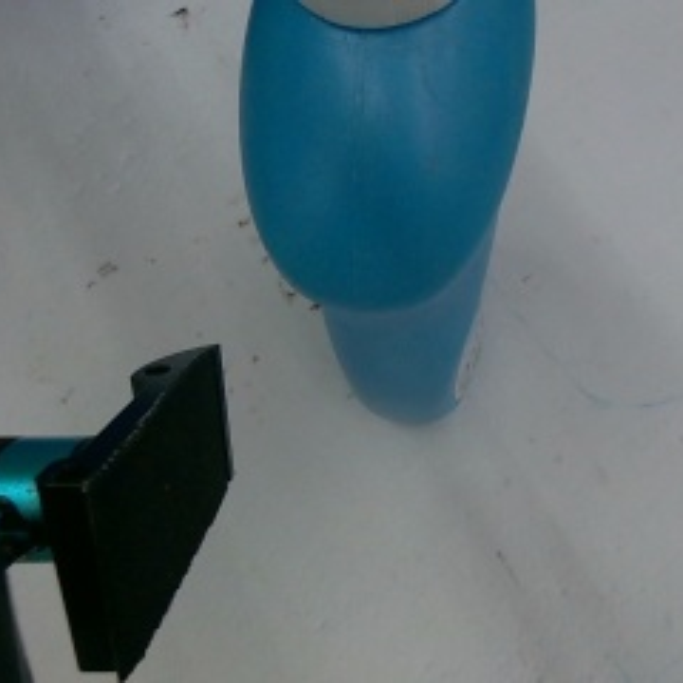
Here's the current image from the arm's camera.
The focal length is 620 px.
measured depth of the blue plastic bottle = 0.097 metres
